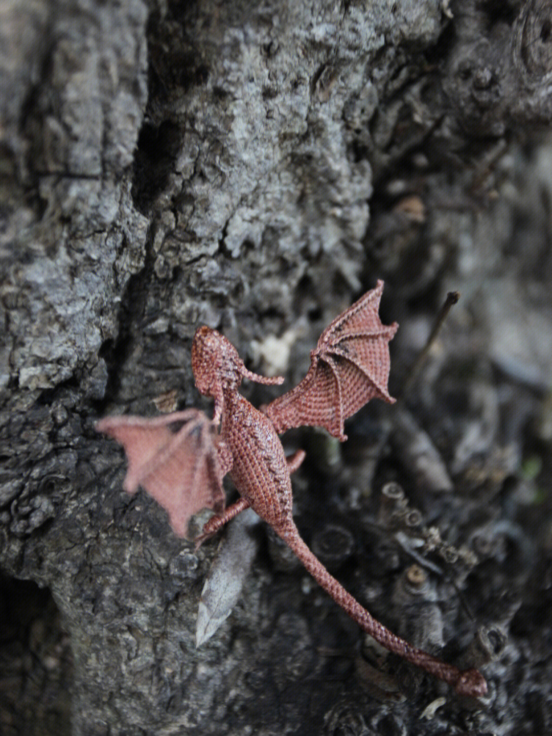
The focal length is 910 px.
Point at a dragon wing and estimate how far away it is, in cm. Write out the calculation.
Pixel: (341, 371)
Endpoints: (282, 431), (382, 281)
Apparent size = √((382 − 282)² + (431 − 281)²) = 180 px
Actual size ≈ 3.2 cm
Depth = focal length × actual size ÷ apparent size = 910 × 3.2 ÷ 180 = 16.2 cm
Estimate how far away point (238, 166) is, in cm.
15.9
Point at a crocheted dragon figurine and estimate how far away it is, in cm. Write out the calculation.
Pixel: (261, 455)
Endpoints: (193, 340), (473, 693)
Apparent size = √((473 − 193)² + (693 − 340)²) = 451 px
Actual size ≈ 7.6 cm
Depth = focal length × actual size ÷ apparent size = 910 × 7.6 ÷ 451 = 15.3 cm
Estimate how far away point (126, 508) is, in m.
0.161
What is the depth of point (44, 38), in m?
0.130
